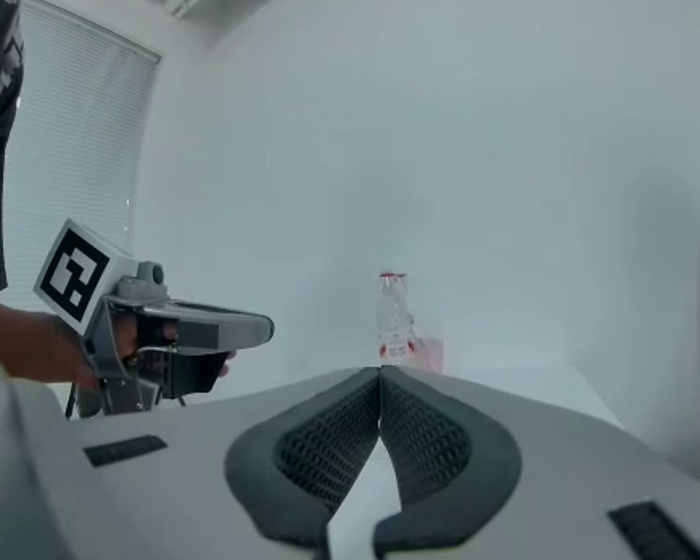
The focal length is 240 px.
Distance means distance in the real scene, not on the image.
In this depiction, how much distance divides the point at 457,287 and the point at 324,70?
89.7 centimetres

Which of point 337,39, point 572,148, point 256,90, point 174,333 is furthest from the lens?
point 256,90

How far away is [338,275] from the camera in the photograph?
0.74 metres

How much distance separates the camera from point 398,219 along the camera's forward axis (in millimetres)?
637

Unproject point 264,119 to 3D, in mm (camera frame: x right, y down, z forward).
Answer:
(-368, -638, 851)

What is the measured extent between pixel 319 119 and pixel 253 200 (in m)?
0.39

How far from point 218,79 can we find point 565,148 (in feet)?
5.38

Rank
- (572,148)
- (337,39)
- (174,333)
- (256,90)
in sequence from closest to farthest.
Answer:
(174,333) → (572,148) → (337,39) → (256,90)

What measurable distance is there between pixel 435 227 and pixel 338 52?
0.77 metres

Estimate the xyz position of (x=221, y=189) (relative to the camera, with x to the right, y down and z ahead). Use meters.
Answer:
(-0.577, -0.383, 0.977)

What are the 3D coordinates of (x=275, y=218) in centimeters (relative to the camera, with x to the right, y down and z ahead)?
(-26.6, -21.5, 83.7)

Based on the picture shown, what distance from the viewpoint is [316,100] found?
735mm

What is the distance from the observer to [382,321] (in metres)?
0.66

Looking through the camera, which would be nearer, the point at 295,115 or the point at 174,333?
the point at 174,333

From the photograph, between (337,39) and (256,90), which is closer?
(337,39)

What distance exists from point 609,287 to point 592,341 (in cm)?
14.5

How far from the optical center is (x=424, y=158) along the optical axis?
1.928 ft

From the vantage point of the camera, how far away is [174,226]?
1.12 meters

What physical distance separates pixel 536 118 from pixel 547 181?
180mm

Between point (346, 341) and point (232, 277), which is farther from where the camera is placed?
point (232, 277)

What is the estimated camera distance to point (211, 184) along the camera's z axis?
1013mm

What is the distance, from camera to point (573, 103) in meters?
0.38

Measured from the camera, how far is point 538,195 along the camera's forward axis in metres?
0.47
